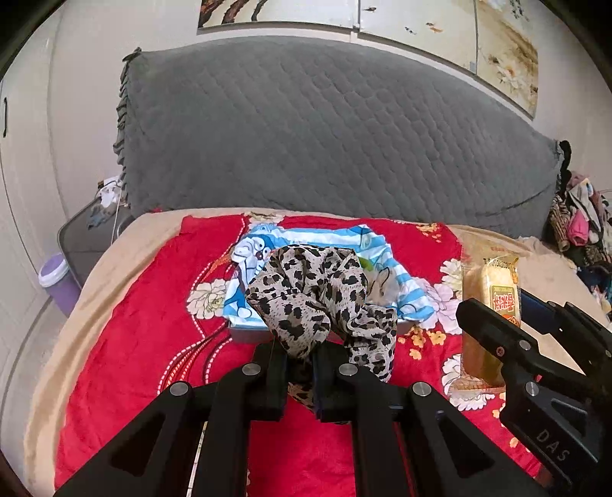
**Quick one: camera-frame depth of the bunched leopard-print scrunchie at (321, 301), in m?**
0.108 m

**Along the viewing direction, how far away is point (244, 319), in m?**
0.337 m

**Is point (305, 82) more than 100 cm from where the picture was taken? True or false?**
false

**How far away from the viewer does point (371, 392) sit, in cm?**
6.6 cm

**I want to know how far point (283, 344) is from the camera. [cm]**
9.3 cm

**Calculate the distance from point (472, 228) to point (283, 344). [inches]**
38.5 in

